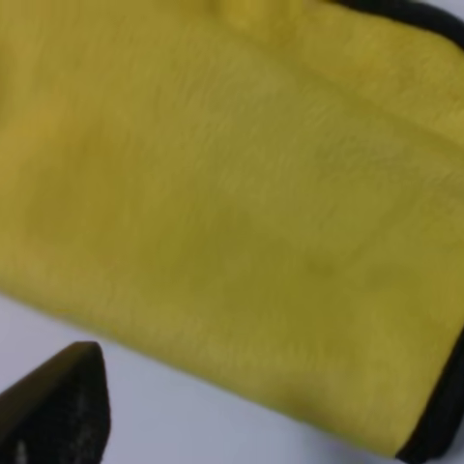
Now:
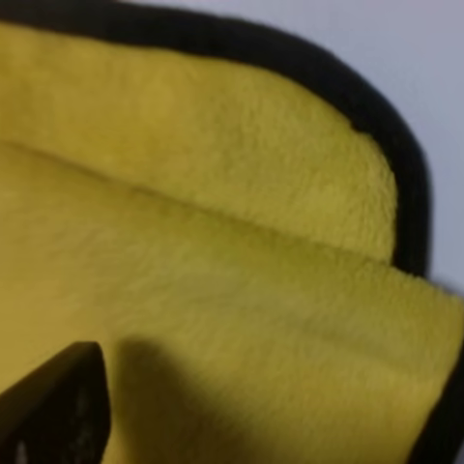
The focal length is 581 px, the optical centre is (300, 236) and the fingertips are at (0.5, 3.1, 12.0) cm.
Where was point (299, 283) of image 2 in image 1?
[442, 155]
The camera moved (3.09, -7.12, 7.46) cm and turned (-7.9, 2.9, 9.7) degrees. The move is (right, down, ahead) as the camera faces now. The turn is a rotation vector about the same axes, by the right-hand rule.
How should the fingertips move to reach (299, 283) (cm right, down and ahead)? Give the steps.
Match in image 1: (442, 155)
Lens distortion: small
With the camera's turn undone = (442, 155) rotated by (7.9, -2.9, -9.7) degrees = (393, 52)
Disparity in y = 52 − 283 = -231 px
Pixels from centre = 52 − 236 = -184 px
Depth = (focal length × move down − pixels from centre × move ahead) ÷ disparity = (581 × (-7.12) − (-184) × 7.46) ÷ (-231) = (-4136.72 − (-1372.64)) ÷ (-231) = -2764.08 ÷ (-231) = 12.0 cm
Right of the camera = (x − centre x) × depth ÷ focal length = (299 − 300) × 12.0 ÷ 581 = 0.0 cm
Down from the camera = (y − centre y) × depth ÷ focal length = (283 − 236) × 12.0 ÷ 581 = 1.0 cm
Offset = (right, down, depth) − fingertips = (0.0, 1.0, 12.0) − (0.5, 3.1, 12.0) = (-0.5, -2.1, 0.0) cm
Is that point where the fingertips would close? no
